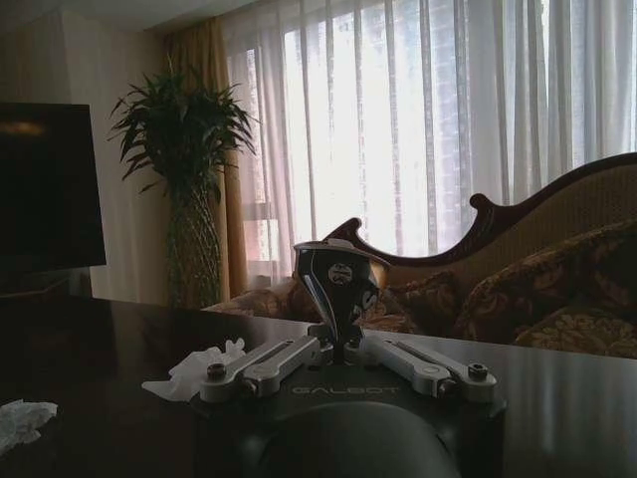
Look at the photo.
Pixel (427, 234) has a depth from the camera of 7.3 feet.
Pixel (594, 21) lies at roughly 5.9 feet from the camera.
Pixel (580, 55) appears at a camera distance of 6.0 feet.
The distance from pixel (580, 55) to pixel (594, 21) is 0.5 feet.
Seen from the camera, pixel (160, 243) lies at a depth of 9.4 feet.
